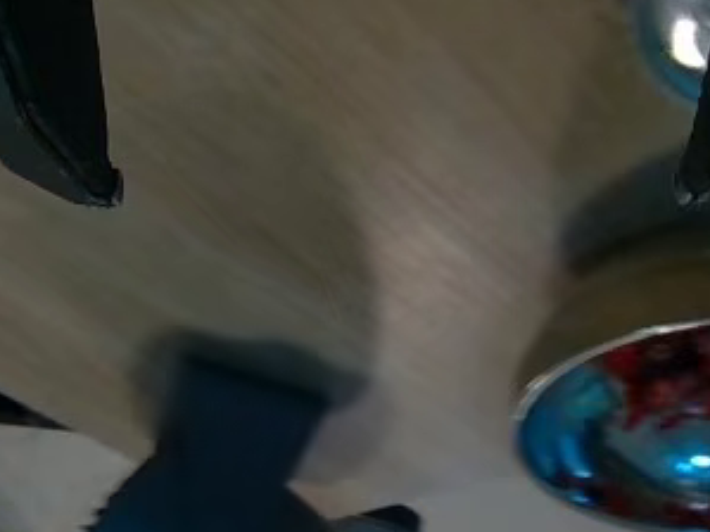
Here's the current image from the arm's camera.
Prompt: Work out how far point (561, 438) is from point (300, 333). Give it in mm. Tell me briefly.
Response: The distance from point (561, 438) to point (300, 333) is 133 millimetres.

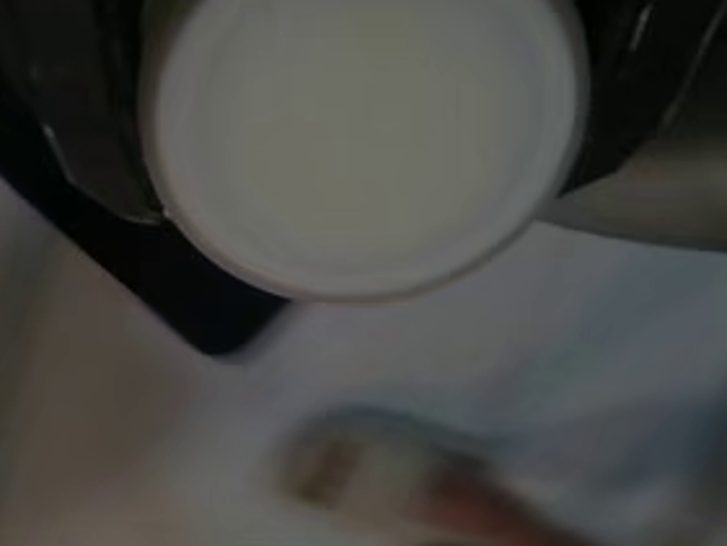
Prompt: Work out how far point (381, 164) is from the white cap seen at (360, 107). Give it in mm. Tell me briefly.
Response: The distance from point (381, 164) to the white cap seen at (360, 107) is 6 millimetres.

